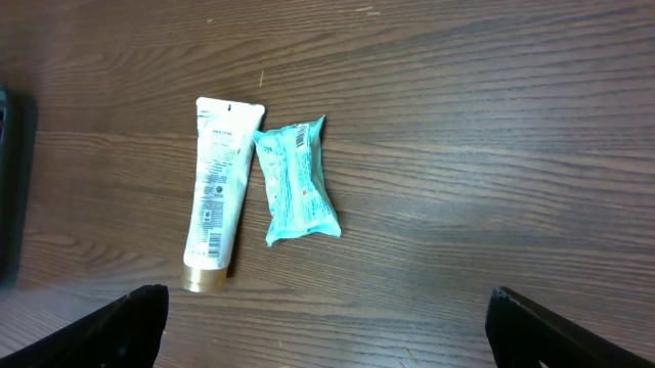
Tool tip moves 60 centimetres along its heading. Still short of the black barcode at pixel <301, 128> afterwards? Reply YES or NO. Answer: NO
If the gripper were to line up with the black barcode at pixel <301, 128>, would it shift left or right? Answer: left
